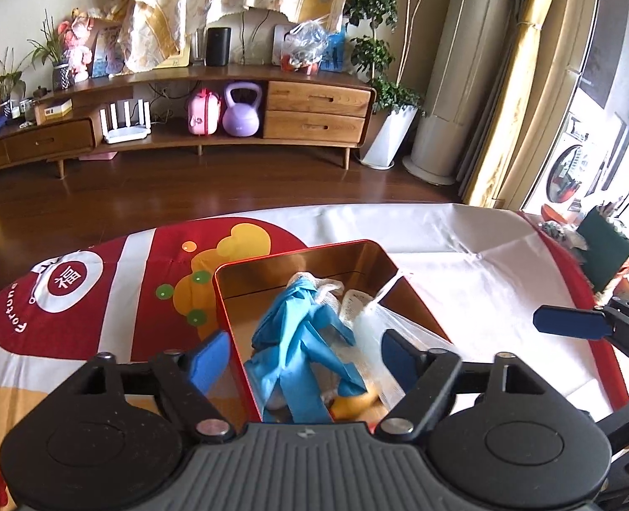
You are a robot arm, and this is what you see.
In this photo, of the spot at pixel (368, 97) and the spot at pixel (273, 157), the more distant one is the spot at pixel (273, 157).
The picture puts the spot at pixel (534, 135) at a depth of 4.3 ft.
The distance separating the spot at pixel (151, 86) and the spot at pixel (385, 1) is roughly 4.1 ft.
